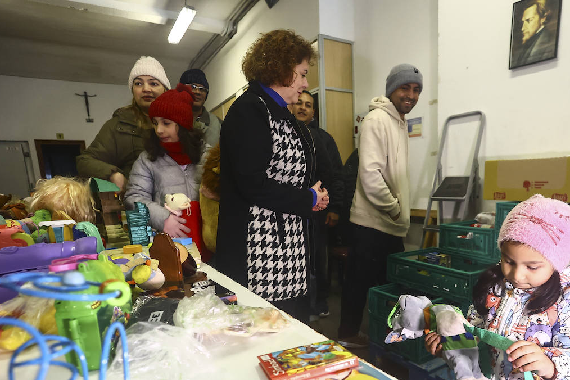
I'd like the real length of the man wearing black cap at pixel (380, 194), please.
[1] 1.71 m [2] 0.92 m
1
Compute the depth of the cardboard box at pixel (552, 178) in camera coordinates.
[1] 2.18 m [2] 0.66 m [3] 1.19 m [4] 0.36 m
1
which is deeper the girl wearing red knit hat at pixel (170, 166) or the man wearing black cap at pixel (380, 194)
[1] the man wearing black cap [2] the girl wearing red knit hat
1
